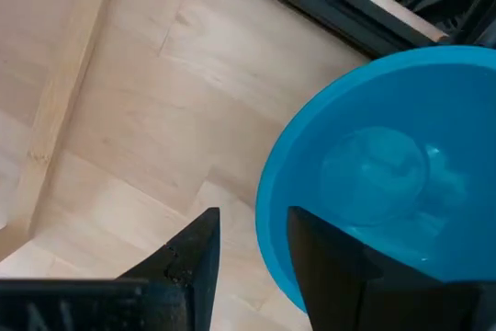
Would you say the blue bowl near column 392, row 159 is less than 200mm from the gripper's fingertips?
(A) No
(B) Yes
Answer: B
